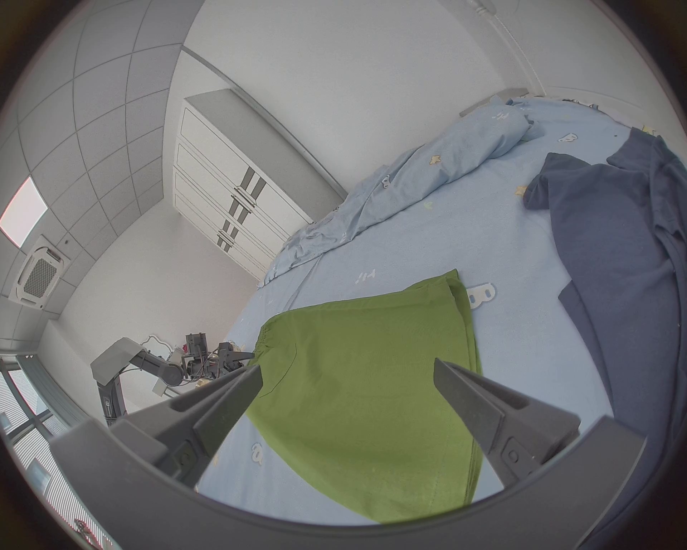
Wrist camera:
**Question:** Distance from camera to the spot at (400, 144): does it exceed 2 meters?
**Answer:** Nope.

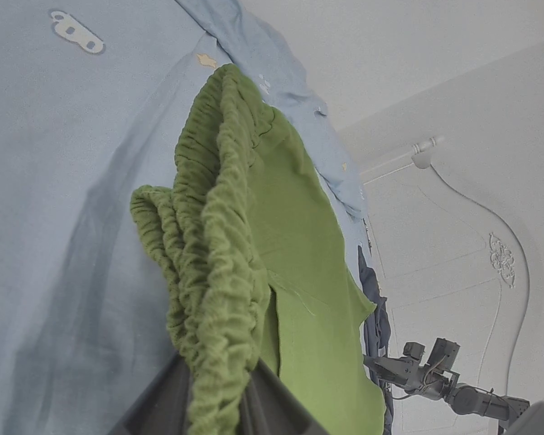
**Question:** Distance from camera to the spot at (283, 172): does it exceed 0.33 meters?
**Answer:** Nope.

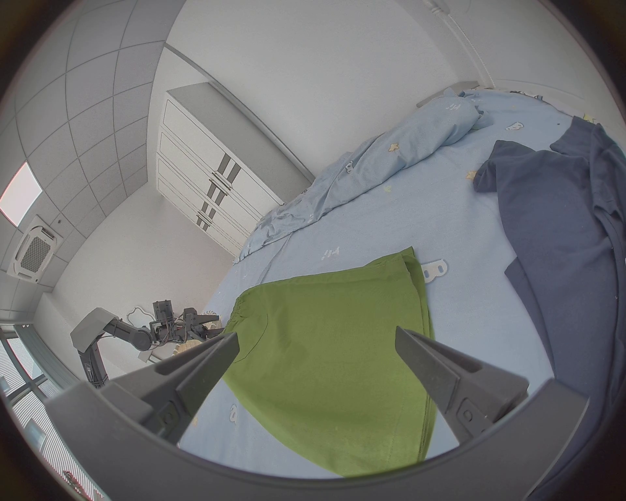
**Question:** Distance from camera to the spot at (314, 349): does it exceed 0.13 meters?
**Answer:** Yep.

